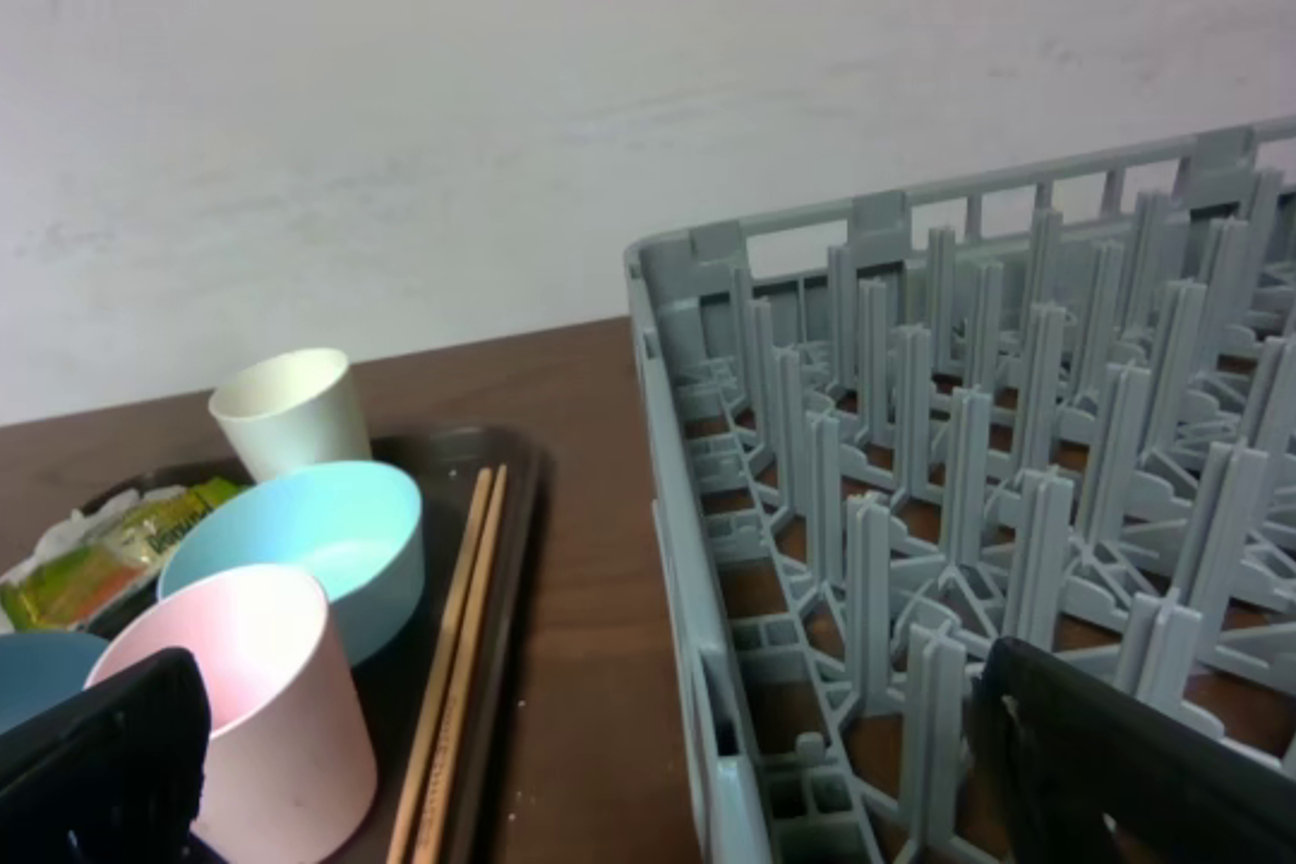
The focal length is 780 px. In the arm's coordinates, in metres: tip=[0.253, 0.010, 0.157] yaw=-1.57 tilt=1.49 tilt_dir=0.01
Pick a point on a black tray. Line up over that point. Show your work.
Black tray: pixel (442, 454)
Spot straight below the gripper: below the picture
Gap right in the picture ≈ -0.118 m
Gap up in the picture ≈ 0.344 m
Picture right, in the arm's axes = (cos(yaw), sin(yaw)) = (cos(-1.57), sin(-1.57)) = (0.001, -1.000)
Picture up, in the arm's axes = (-sin(yaw), cos(yaw)) = (1.000, 0.001)
Move = gap right × picture right + gap up × picture up = -0.118 × (0.001, -1.000) + 0.344 × (1.000, 0.001) = (0.344, 0.118) m
New position = tip + move = (0.253, 0.010) + (0.344, 0.118) = (0.597, 0.128) m
Length of the move = √(0.344² + 0.118²) = 0.364 m
Lined up already (within 0.02 m)? 0.364 ≥ 0.02, so no
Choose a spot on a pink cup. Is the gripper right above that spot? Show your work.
Pink cup: pixel (286, 795)
Spot straight below the gripper: below the picture
Gap right in the picture ≈ -0.111 m
Gap up in the picture ≈ 0.080 m
Picture right, in the arm's axes = (cos(yaw), sin(yaw)) = (cos(-1.57), sin(-1.57)) = (0.001, -1.000)
Picture up, in the arm's axes = (-sin(yaw), cos(yaw)) = (1.000, 0.001)
Move = gap right × picture right + gap up × picture up = -0.111 × (0.001, -1.000) + 0.080 × (1.000, 0.001) = (0.080, 0.111) m
New position = tip + move = (0.253, 0.010) + (0.080, 0.111) = (0.333, 0.121) m
Length of the move = √(0.080² + 0.111²) = 0.137 m
Lined up (within 0.02 m)? 0.137 ≥ 0.02, so no
